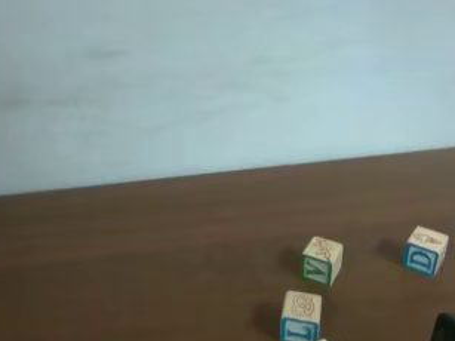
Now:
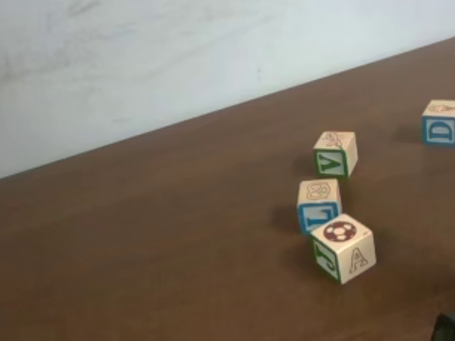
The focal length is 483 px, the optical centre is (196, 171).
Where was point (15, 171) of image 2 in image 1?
[1, 192]
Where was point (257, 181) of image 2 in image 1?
[242, 268]
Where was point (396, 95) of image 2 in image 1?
[383, 202]
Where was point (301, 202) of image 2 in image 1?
[285, 315]
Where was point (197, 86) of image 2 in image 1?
[198, 147]
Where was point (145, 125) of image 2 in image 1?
[140, 173]
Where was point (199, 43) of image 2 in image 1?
[208, 109]
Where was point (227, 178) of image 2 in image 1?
[214, 257]
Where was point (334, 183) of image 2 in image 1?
[318, 299]
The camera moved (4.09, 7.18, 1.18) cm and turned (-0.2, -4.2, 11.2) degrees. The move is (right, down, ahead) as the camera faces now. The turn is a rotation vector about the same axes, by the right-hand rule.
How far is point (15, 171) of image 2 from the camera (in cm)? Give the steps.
Same point in image 1: (1, 192)
Lens distortion: small
With the camera's turn undone = (1, 192) rotated by (0.2, 4.2, -11.2) degrees = (48, 223)
Disparity in y = 223 − 171 = 52 px
Pixels from centre = 223 − 171 = 52 px
Depth = (focal length × move down − pixels from centre × move ahead) / disparity = (483 × 7.18 − 52 × 1.18) / 52 = (3467.94 − 61.36) / 52 = 3406.58 / 52 = 65.5 cm
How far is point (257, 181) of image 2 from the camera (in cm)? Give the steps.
Same point in image 1: (242, 268)
Lens distortion: small
With the camera's turn undone = (242, 268) rotated by (0.2, 4.2, -11.2) degrees = (296, 253)
Disparity in y = 253 − 181 = 72 px
Pixels from centre = 253 − 171 = 82 px
Depth = (focal length × move down − pixels from centre × move ahead) / disparity = (483 × 7.18 − 82 × 1.18) / 72 = (3467.94 − 96.76) / 72 = 3371.18 / 72 = 46.8 cm
